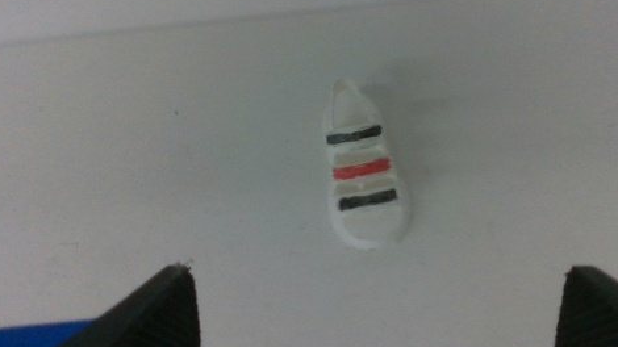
If the hand keeps moving straight where it points, how far until the fingertips are level with the shoe at 364,167? Report lengths in centimeters. Reply in plain English.
About 30.2 centimeters, forward only.
